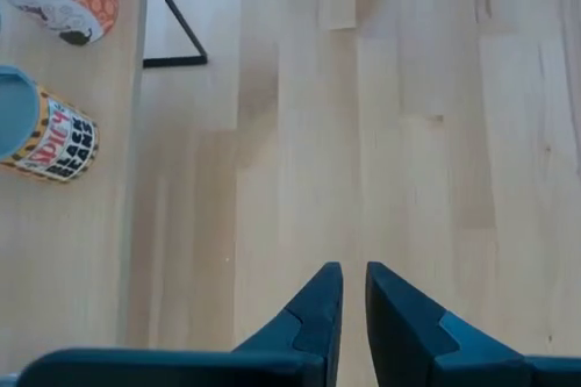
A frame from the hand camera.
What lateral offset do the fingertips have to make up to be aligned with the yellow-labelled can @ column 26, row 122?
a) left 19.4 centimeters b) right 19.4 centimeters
a

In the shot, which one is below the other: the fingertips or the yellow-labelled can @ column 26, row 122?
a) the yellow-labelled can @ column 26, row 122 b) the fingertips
b

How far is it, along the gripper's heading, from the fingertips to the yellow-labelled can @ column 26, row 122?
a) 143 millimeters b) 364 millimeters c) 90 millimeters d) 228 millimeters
a

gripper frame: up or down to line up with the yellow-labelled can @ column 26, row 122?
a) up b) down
a

